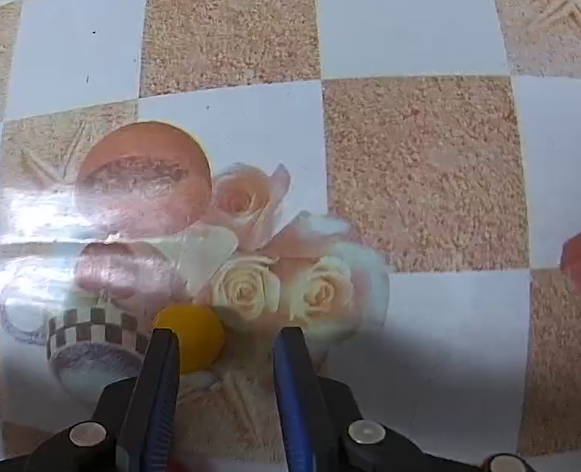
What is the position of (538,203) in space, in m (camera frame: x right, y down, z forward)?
(0.081, -0.010, 0.140)

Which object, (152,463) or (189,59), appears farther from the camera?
(189,59)

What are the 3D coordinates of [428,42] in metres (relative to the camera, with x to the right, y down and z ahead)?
(0.048, -0.065, 0.148)

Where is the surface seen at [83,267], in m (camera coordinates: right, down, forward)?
(-0.074, 0.012, 0.159)

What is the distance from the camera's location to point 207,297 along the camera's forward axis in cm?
15.2

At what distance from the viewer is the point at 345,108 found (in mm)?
151

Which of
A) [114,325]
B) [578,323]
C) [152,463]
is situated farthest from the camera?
[114,325]

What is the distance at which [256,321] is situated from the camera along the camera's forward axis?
15.0cm

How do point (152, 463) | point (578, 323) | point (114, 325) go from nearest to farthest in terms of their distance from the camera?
point (152, 463) → point (578, 323) → point (114, 325)

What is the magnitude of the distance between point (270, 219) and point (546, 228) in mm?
91

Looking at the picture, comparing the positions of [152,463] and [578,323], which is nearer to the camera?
[152,463]

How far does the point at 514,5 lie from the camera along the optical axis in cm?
14.4

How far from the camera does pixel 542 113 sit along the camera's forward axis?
141mm

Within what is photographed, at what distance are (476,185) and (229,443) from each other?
11.6 cm

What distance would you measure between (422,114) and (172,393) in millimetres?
112

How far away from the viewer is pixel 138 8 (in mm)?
165

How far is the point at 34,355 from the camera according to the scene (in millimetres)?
160

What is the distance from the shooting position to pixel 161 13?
163 mm

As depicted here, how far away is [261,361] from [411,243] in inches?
2.37

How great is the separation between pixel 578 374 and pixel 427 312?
0.060 m

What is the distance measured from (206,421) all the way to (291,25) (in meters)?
0.139

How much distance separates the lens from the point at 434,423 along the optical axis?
5.48 inches
